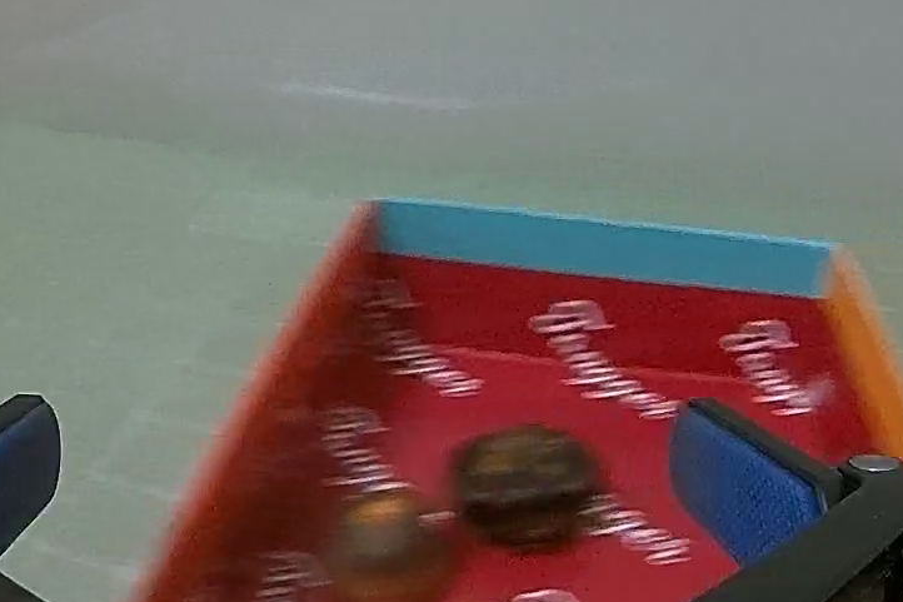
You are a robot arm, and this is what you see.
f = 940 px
the dark brown fruit at <527, 487> vs the red cardboard box at <333, 318> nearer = The dark brown fruit
width (the dark brown fruit at <527, 487>) = 1.6 inches
